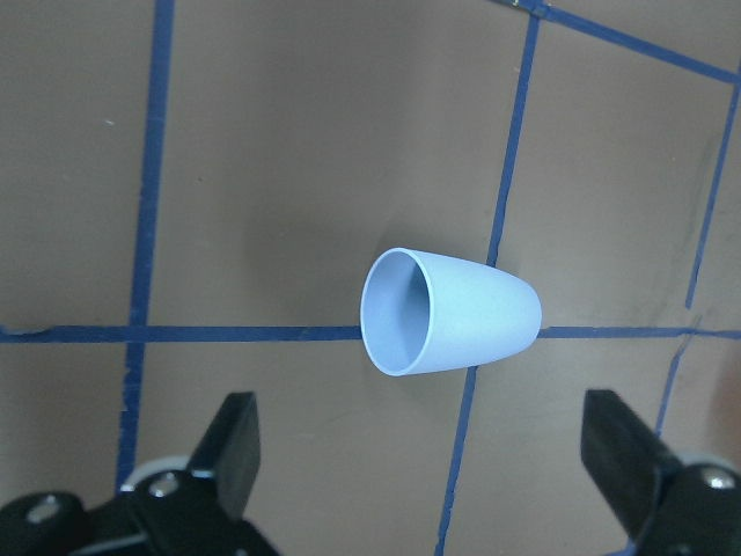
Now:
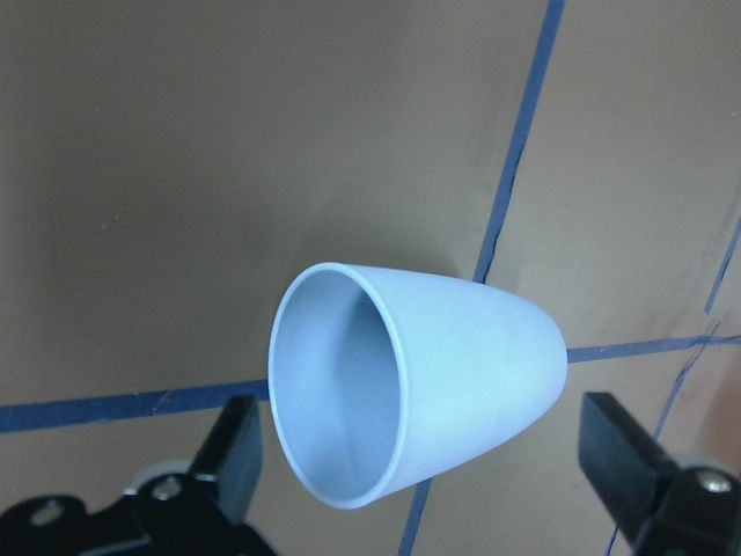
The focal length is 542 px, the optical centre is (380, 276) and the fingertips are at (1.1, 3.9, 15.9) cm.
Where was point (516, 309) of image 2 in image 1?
[510, 283]
